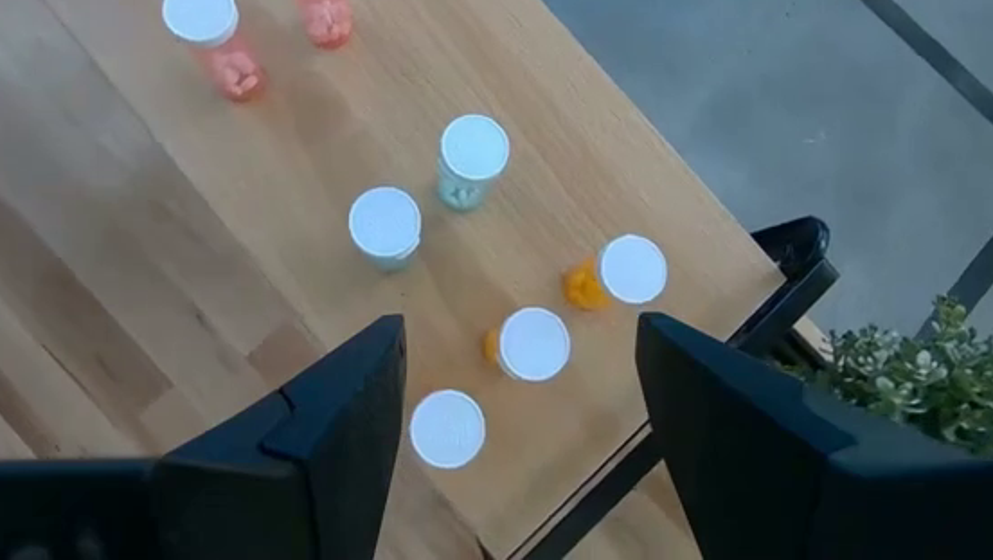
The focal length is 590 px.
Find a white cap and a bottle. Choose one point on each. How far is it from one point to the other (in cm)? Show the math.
White cap: pixel (447, 427), depth ≈ 20.2 cm
Bottle: pixel (202, 17), depth ≈ 21.9 cm
Gap across the image ≈ 17.6 cm
Depth gap = 21.9 − 20.2 = 1.7 cm
Straight-line distance = √(gap across the image² + depth gap²) = √(17.6² + 1.7²) = 17.7 cm
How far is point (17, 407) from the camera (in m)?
0.368
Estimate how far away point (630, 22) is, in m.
1.443
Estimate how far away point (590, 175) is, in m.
0.291
